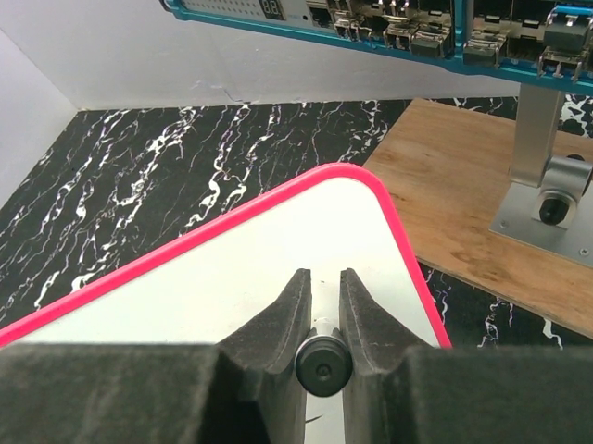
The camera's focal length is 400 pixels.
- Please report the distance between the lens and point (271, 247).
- It's 18.1 cm away.
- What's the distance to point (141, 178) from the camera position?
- 64.0 cm.
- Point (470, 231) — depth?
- 40.4 cm.
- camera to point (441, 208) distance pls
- 43.0 cm from the camera.
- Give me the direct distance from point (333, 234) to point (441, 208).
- They're about 28.7 cm apart.
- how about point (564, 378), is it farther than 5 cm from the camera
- nope
